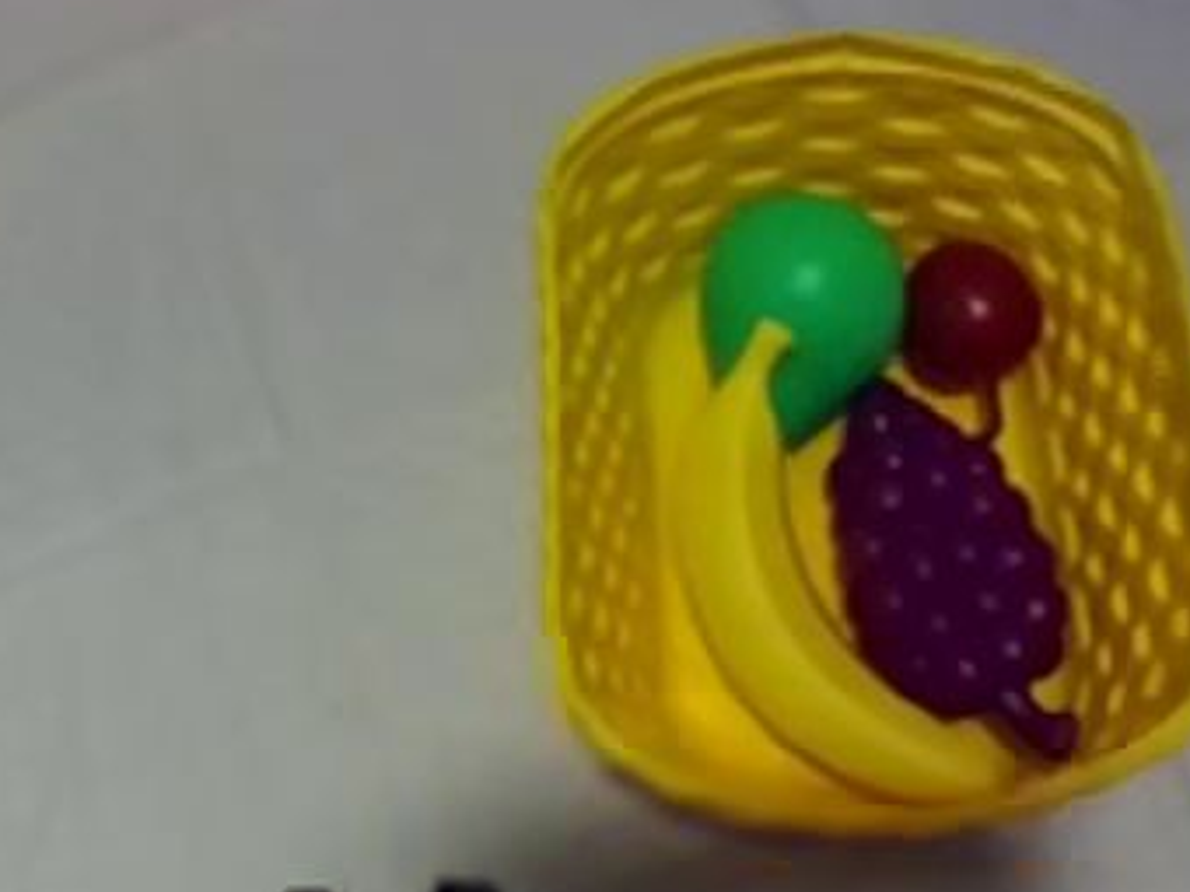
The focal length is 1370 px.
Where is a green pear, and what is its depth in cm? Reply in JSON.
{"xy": [806, 292], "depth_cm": 38.7}
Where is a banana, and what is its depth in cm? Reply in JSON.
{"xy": [768, 575], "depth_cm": 38.4}
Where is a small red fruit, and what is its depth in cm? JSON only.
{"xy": [971, 313], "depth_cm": 39.2}
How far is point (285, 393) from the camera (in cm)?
46.5
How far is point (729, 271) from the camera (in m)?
0.396
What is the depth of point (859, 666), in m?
0.378
